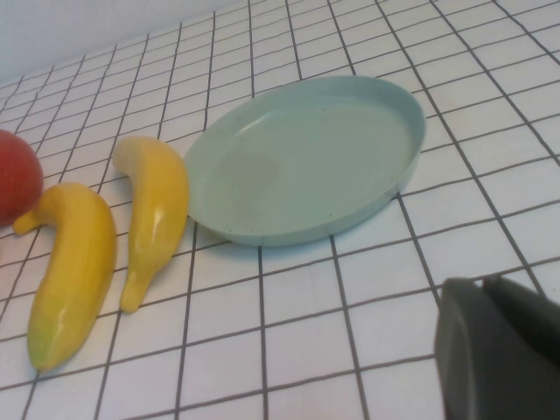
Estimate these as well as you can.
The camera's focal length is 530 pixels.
closer to camera (point x=461, y=143 vs point x=311, y=17) = point x=461, y=143
point x=493, y=87 distance to camera = 42.6 centimetres
extra depth of point x=316, y=53 over point x=479, y=164 = 21.2 centimetres
